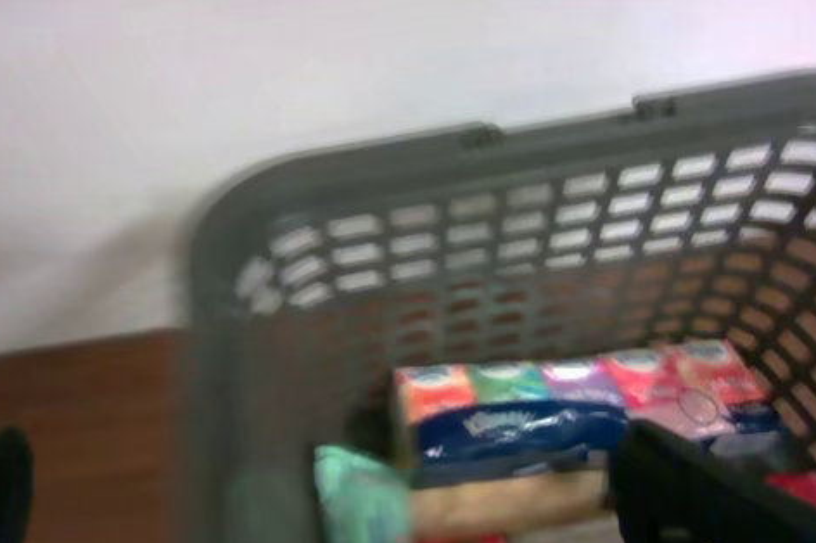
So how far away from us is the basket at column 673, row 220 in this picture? around 373 millimetres
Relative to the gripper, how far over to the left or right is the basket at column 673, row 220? 222 millimetres right
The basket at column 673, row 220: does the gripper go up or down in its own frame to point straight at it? down
